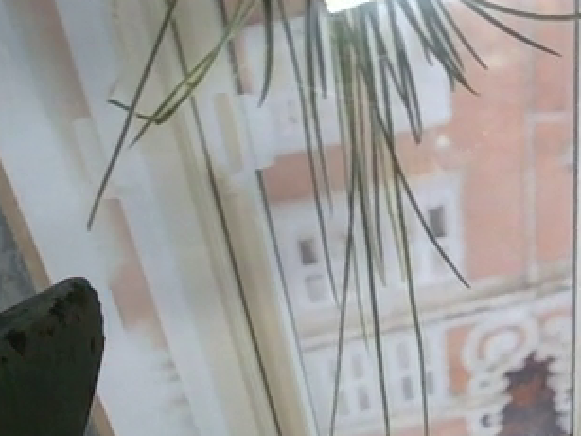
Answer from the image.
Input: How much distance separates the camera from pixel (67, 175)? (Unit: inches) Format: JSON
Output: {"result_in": 9.5}
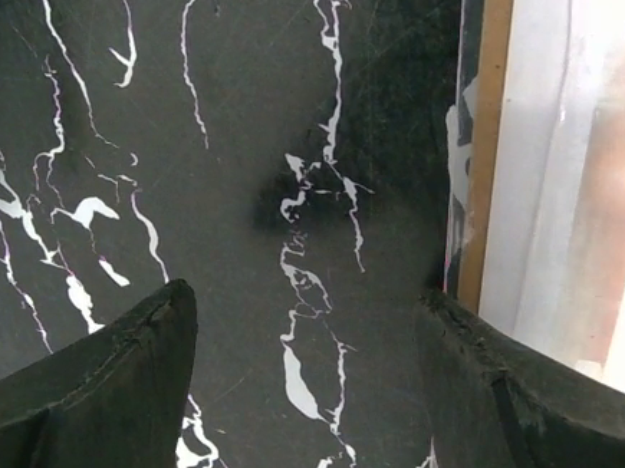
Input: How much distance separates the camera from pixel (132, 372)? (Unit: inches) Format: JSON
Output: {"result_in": 3.8}
